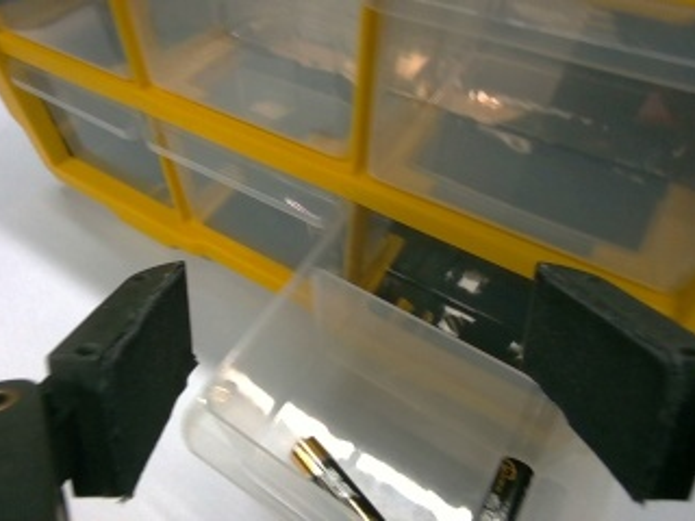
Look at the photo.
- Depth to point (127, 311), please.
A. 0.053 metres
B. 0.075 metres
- B. 0.075 metres
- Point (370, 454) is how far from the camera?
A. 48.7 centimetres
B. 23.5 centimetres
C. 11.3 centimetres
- B. 23.5 centimetres
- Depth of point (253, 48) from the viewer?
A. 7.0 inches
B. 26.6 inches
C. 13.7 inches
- A. 7.0 inches
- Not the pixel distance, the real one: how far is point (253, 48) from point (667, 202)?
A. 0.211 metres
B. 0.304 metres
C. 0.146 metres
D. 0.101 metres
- C. 0.146 metres
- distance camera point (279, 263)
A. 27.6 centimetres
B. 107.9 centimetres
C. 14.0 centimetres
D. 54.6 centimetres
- A. 27.6 centimetres
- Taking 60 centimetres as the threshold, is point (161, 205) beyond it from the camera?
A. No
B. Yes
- A. No
